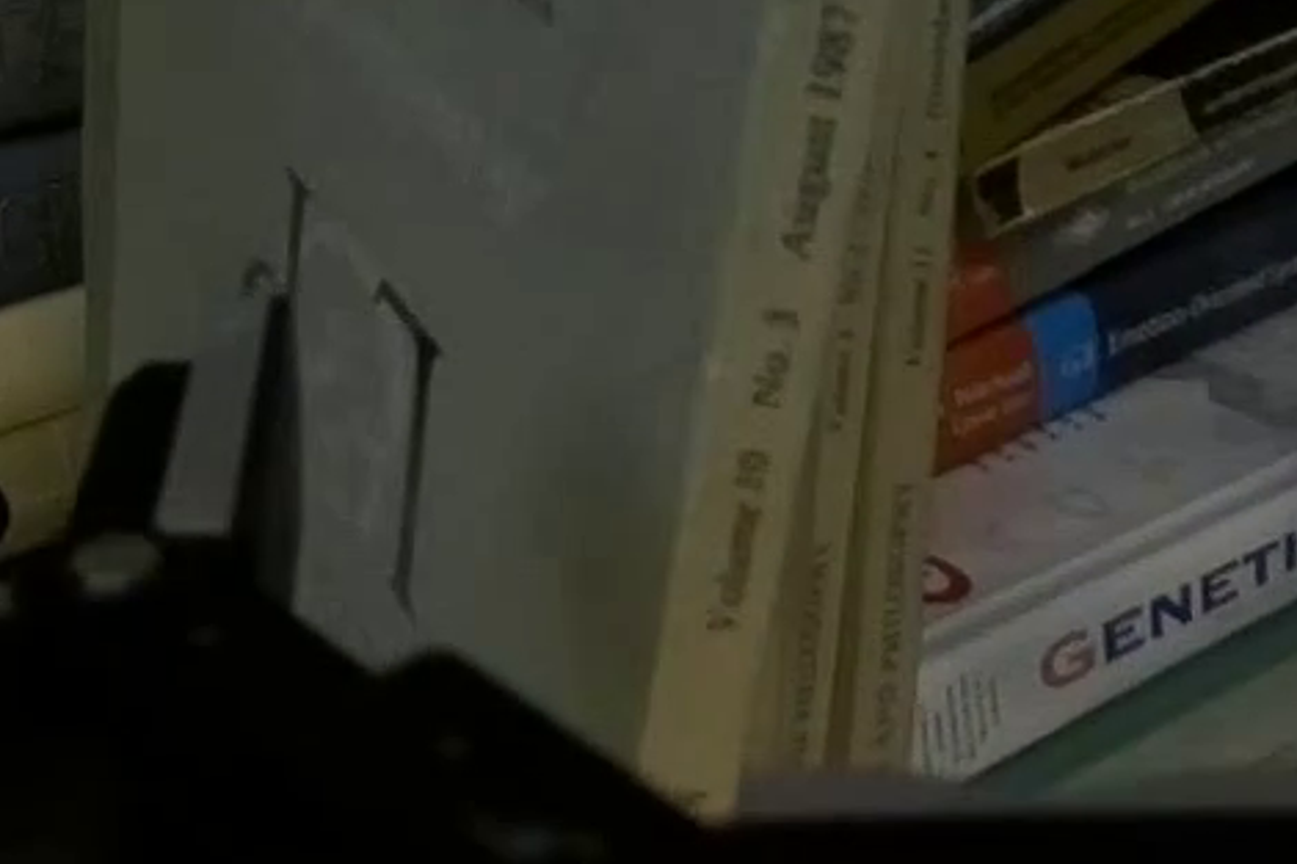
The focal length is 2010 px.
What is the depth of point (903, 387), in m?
0.285
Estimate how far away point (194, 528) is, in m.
0.123
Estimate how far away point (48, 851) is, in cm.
11.3
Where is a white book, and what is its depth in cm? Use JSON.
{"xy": [1130, 528], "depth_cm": 55.7}
